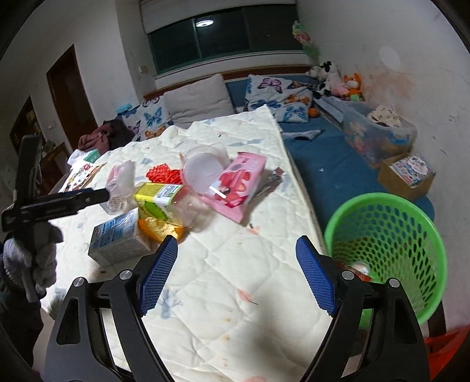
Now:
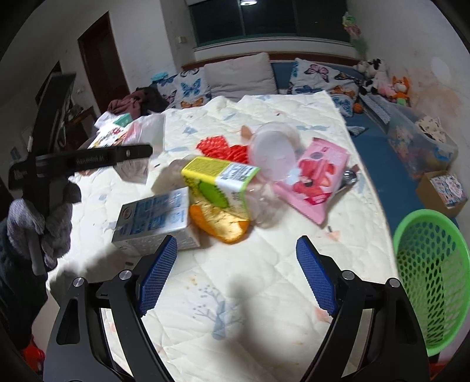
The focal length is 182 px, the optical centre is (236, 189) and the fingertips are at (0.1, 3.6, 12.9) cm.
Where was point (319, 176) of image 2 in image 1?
[236, 184]
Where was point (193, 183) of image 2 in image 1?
[141, 204]
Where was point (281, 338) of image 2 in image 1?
[212, 315]
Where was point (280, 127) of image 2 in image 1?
[207, 149]
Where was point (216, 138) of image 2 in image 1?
[161, 166]
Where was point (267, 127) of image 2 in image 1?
[196, 151]
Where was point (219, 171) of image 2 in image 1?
[156, 192]
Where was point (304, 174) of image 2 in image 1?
[223, 185]
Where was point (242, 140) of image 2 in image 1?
[182, 164]
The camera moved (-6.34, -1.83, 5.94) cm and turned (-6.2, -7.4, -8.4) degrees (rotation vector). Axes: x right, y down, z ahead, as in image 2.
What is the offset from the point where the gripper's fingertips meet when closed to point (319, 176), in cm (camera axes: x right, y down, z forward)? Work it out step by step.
Same point in image 1: (236, 184)
Lens distortion: too large to triangulate
Estimated depth: about 20.4 cm
Right of the camera: about 10.0 cm
Down from the camera: about -1.5 cm
Offset = (right, down, depth) - fingertips = (10.0, -1.5, 20.4) - (0.1, 3.6, 12.9) = (9.9, -5.1, 7.5) cm
Would the fingertips close on that exact spot? no
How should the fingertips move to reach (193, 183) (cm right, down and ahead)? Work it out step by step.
Same point in image 1: (141, 204)
Lens distortion: too large to triangulate
Estimated depth: about 22.3 cm
Right of the camera: about -5.5 cm
Down from the camera: about -0.7 cm
Offset = (right, down, depth) - fingertips = (-5.5, -0.7, 22.3) - (0.1, 3.6, 12.9) = (-5.6, -4.3, 9.4) cm
Would the fingertips close on that exact spot? no
